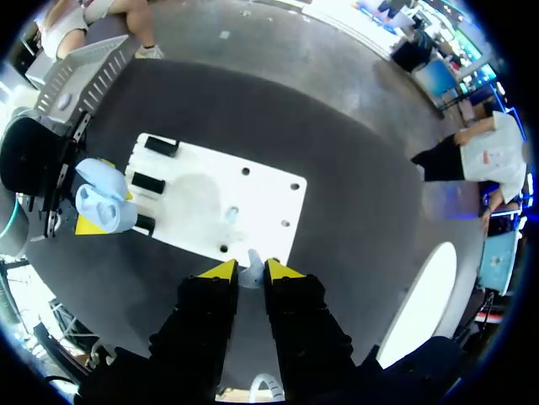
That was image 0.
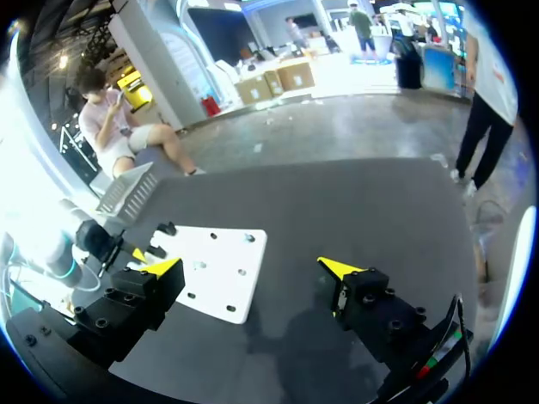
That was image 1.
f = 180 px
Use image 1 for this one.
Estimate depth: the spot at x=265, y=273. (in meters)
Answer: 0.261 m or so.
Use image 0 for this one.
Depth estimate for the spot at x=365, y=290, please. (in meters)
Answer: Roughly 0.281 m.
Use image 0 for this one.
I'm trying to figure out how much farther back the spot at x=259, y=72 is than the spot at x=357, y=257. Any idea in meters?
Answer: That's about 0.784 m.
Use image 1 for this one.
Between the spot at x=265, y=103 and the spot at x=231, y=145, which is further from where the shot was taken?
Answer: The spot at x=265, y=103 sits farther back.
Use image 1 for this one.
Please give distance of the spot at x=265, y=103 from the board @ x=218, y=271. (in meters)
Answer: About 2.856 m apart.
